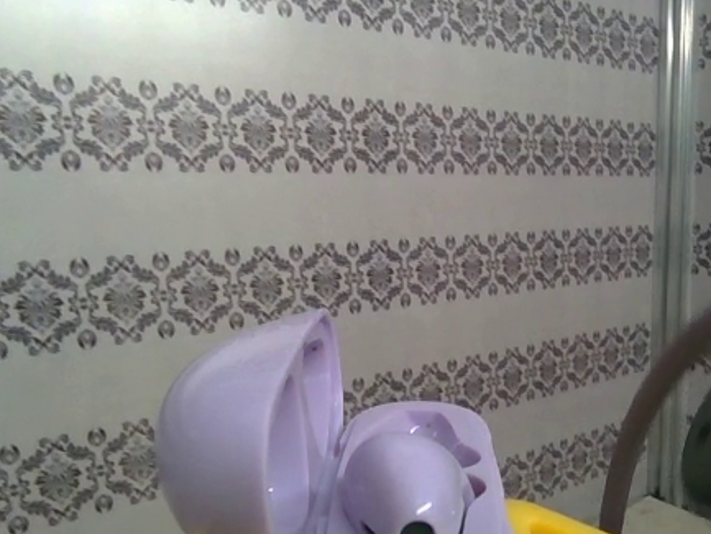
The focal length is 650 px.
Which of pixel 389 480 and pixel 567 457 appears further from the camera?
pixel 567 457

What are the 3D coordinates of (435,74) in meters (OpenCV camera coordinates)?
(0.083, -0.195, 0.665)

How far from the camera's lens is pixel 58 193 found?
500 mm

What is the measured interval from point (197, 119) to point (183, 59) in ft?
0.154

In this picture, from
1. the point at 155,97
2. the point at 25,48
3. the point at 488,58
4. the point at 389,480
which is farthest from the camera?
the point at 488,58

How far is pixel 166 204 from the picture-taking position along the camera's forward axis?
540 millimetres

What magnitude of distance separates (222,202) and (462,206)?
261mm

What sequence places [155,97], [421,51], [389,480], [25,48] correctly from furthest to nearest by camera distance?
[421,51], [155,97], [25,48], [389,480]

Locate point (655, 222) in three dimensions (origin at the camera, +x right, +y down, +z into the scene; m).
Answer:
(0.414, -0.061, 0.860)

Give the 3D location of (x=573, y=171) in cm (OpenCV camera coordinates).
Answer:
(26.7, -11.6, 77.5)

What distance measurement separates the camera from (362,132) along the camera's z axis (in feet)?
2.053

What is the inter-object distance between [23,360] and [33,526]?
0.421 feet

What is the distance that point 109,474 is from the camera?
527mm

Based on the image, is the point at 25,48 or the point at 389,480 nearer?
the point at 389,480

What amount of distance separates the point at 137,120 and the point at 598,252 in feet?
1.849

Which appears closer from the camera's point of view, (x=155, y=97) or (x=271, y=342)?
(x=271, y=342)

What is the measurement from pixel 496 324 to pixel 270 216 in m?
0.297

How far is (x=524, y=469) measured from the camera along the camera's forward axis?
29.95 inches

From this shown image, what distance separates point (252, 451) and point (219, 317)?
0.516 m

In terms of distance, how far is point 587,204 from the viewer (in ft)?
2.586

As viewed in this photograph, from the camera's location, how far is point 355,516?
6.9 centimetres

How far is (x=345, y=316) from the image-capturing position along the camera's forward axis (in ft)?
2.060

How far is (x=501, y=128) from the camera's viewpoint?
712mm
